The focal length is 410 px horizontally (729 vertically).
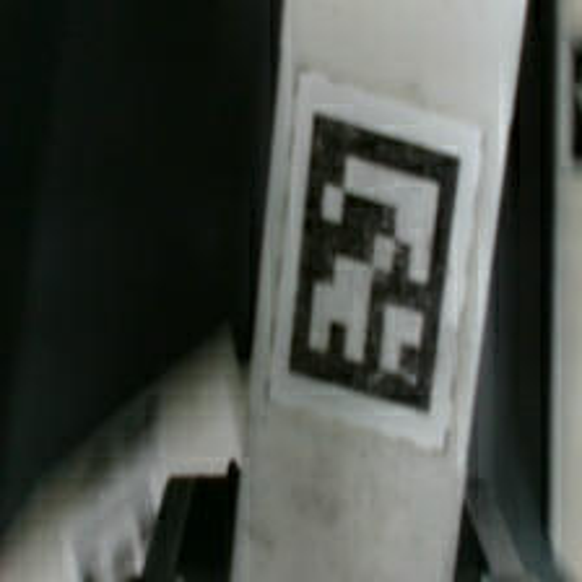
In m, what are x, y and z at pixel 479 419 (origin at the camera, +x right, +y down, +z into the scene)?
(0.064, 0.026, 0.142)

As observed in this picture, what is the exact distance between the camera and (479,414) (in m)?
0.142

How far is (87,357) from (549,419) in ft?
0.503

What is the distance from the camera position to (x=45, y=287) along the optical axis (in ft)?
0.400

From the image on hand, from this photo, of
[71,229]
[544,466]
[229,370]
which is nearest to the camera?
[229,370]

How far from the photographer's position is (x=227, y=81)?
0.406 ft

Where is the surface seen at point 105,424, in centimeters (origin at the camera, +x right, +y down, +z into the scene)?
(-5.8, 2.4, 12.6)

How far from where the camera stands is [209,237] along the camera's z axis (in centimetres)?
12.6

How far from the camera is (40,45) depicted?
117 millimetres

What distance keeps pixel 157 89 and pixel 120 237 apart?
1.07 inches

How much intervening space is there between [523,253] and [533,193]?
12mm

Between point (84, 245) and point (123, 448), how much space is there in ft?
0.141

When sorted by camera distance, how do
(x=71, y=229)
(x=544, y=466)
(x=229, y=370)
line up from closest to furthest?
(x=229, y=370)
(x=71, y=229)
(x=544, y=466)

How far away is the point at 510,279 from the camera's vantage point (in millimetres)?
139

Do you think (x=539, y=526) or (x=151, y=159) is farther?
(x=539, y=526)

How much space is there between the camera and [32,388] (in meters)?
0.124

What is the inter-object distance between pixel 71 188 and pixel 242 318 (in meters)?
0.054

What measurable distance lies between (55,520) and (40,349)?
43mm

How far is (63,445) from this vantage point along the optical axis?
12.6 cm

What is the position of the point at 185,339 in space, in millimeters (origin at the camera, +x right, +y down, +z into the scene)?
(-34, 9, 128)

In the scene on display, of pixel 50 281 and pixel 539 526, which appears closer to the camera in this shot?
pixel 50 281

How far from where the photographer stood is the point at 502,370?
0.465 ft

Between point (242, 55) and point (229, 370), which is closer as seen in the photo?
point (229, 370)
